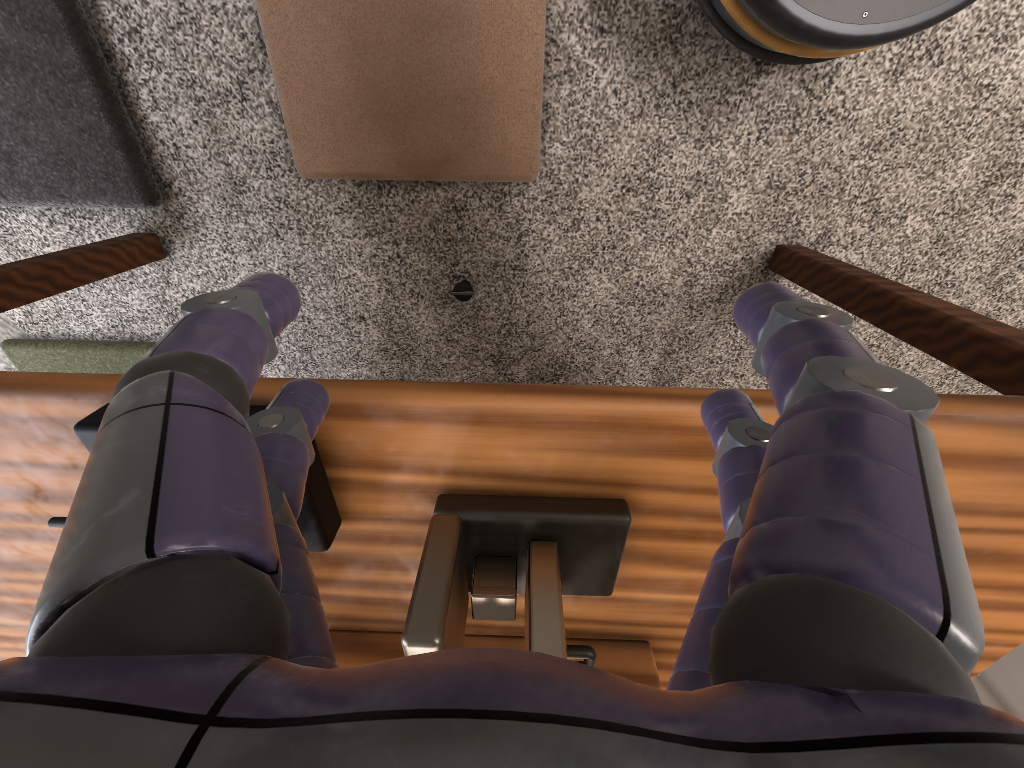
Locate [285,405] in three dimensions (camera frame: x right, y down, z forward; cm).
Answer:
(-8.4, 0.8, 14.5)

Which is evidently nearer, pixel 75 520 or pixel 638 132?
pixel 75 520

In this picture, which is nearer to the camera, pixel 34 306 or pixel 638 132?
pixel 638 132

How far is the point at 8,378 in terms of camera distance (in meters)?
0.405

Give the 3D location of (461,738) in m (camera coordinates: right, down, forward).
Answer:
(-0.003, 0.023, 0.025)

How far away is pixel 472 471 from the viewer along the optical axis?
437 millimetres

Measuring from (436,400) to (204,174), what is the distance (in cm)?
109.4

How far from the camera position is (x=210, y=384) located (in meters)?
0.080

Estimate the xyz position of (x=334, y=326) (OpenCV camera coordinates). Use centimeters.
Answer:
(-55.4, -17.9, 122.3)

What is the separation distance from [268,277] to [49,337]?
182.0 centimetres

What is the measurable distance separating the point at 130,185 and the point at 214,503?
1386 mm

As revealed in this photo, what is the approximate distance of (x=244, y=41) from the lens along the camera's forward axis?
86.4 cm

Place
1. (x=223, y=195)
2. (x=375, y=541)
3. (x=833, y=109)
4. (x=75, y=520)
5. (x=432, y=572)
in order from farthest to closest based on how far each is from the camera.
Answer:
(x=223, y=195)
(x=833, y=109)
(x=375, y=541)
(x=432, y=572)
(x=75, y=520)

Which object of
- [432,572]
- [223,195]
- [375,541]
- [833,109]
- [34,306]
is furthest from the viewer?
[34,306]

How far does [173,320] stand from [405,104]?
99.0cm

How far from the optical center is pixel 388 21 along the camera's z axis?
80.3 cm

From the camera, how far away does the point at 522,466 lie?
431 mm

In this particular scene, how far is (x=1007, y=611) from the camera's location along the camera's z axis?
1.816 ft

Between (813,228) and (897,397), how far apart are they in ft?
4.187

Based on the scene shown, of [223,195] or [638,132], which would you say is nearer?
[638,132]

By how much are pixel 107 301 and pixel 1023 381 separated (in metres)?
2.058

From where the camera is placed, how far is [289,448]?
5.03 inches

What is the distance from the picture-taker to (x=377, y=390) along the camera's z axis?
0.396 meters
